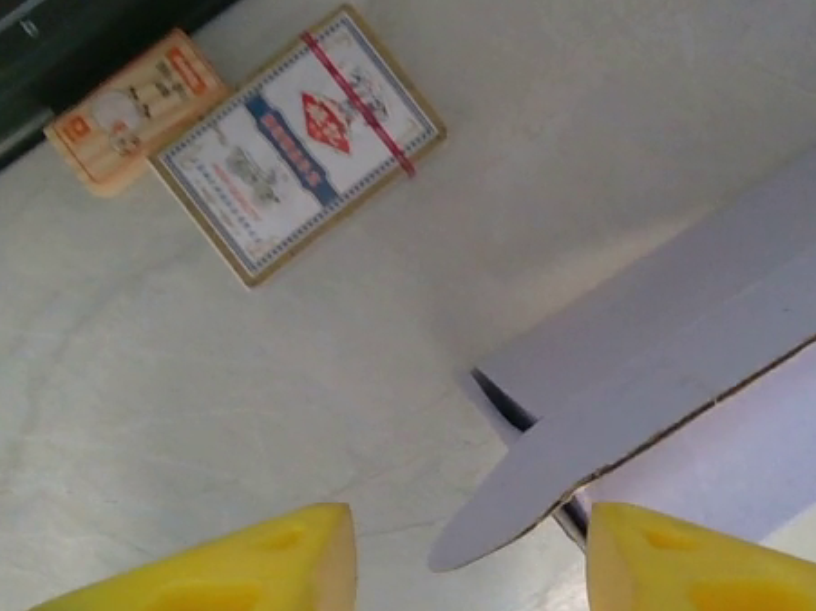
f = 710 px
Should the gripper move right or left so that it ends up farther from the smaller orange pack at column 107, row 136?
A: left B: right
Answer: B
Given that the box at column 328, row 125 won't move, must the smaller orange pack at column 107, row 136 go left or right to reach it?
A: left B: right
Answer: B
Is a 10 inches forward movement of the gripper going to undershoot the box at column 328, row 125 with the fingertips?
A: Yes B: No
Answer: B
